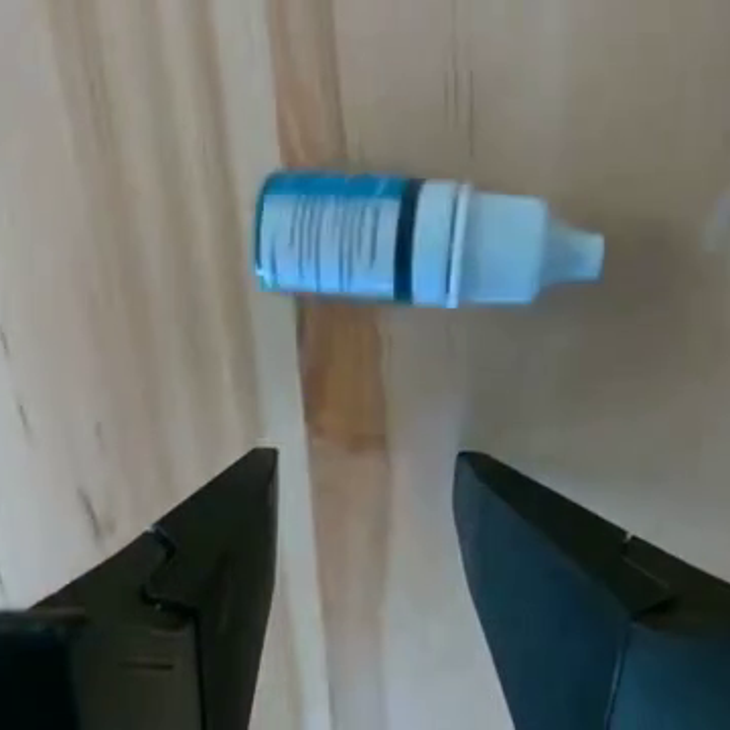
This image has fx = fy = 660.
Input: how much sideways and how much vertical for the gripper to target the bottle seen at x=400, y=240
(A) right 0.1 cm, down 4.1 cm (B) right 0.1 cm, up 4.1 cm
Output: B
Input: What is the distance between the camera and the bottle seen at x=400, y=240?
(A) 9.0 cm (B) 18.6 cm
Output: A
